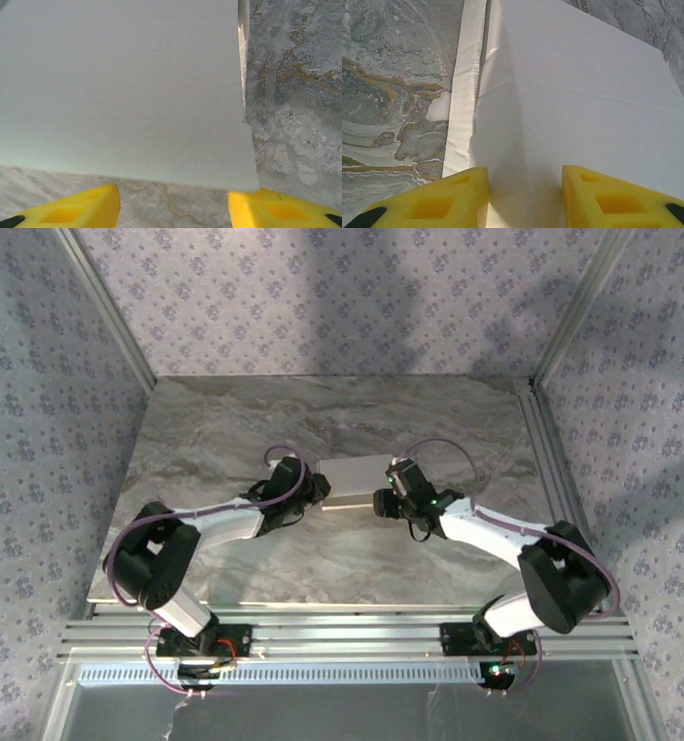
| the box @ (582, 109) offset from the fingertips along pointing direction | 3.9 cm |
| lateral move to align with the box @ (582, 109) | 2.9 cm to the right |
